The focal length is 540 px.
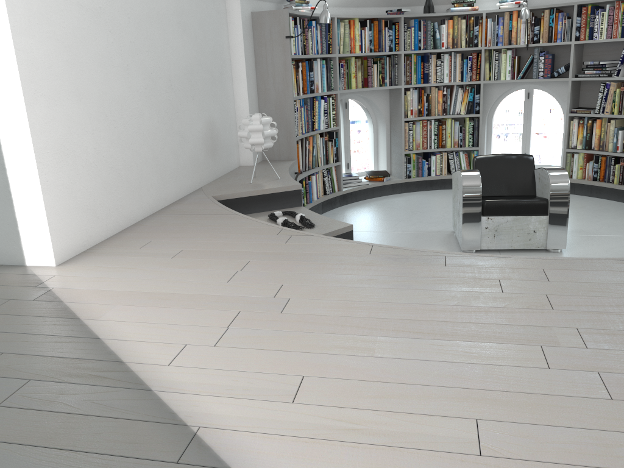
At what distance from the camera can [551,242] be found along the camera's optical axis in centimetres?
433

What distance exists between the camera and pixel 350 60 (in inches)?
234

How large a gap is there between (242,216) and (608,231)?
3405mm

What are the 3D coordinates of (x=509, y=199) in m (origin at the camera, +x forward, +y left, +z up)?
(4.34, -1.59, 0.15)

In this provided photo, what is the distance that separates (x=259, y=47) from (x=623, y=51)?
12.0 feet

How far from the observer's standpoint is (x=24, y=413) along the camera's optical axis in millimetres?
1459

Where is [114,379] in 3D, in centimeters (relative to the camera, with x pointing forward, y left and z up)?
(160, 58, -48)

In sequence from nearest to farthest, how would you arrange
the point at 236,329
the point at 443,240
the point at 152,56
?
1. the point at 236,329
2. the point at 152,56
3. the point at 443,240

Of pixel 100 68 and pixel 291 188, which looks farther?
pixel 291 188

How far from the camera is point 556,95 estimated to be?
641 centimetres

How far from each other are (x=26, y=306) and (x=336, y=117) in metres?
4.24

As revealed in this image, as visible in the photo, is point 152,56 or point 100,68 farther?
point 152,56

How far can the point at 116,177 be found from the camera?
3.08m

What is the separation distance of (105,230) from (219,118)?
71.9 inches

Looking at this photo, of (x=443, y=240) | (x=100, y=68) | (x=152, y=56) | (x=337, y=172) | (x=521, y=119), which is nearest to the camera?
(x=100, y=68)

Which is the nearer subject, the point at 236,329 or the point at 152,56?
the point at 236,329

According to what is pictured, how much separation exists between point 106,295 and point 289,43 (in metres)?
3.34

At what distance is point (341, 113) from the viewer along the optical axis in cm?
1549

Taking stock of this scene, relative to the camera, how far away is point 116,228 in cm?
309

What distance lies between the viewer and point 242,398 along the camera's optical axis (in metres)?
1.47

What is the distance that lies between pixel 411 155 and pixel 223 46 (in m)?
2.83

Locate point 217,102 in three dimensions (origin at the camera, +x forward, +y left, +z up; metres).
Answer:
(4.50, 0.78, 0.96)

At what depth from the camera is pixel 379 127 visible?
22.3 feet
